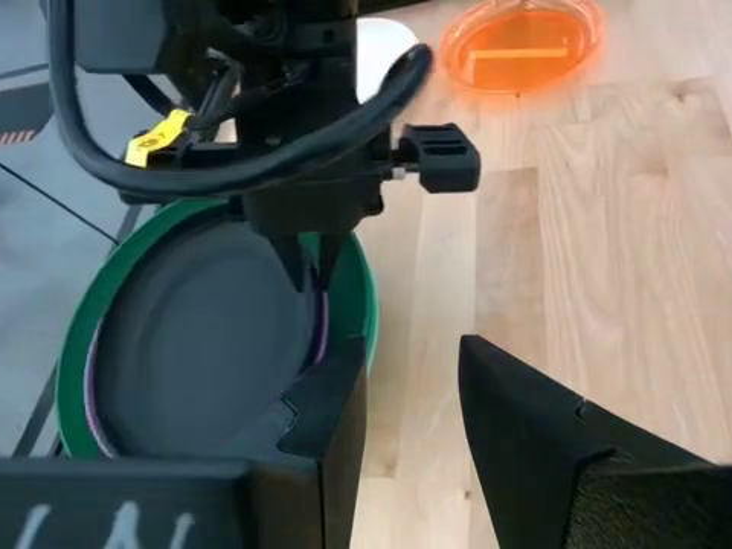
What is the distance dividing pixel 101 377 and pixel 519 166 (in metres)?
0.37

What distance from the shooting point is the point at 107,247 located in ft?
6.41

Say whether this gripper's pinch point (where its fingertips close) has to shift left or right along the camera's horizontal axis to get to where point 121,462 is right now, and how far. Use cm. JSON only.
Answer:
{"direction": "left", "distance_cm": 2.9}

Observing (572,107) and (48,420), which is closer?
(572,107)

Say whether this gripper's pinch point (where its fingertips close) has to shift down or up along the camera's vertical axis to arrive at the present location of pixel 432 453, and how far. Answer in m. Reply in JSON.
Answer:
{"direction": "down", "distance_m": 0.094}

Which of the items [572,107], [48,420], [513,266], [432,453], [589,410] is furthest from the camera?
[48,420]

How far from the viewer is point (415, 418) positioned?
0.33 metres

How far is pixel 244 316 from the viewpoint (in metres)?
0.36

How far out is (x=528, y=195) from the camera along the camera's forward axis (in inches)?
15.57

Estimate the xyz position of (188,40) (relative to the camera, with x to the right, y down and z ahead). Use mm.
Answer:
(-60, -79, 167)

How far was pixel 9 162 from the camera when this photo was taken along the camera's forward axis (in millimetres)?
2601

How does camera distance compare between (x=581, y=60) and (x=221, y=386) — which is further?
(x=581, y=60)

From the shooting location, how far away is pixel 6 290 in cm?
201.2

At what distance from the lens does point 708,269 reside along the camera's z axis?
0.32m

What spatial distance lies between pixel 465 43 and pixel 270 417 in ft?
1.76

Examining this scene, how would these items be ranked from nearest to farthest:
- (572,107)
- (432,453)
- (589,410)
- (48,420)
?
(589,410) < (432,453) < (572,107) < (48,420)

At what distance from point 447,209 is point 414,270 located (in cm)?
6.4

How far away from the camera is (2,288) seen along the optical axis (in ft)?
6.64

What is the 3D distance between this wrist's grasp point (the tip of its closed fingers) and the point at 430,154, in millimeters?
161

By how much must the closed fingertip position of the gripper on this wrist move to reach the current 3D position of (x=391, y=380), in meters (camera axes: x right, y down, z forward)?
(0.007, 0.054, 0.238)

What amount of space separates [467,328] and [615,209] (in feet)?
0.47

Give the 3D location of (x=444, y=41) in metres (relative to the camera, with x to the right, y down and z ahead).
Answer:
(0.084, -0.250, 0.530)

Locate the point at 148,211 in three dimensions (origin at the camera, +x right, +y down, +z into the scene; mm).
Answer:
(-875, -255, 1990)

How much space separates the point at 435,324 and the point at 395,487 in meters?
0.12

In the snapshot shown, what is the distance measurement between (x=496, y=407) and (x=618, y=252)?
308 millimetres

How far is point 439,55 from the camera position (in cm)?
52.4

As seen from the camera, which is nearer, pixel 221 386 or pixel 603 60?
pixel 221 386
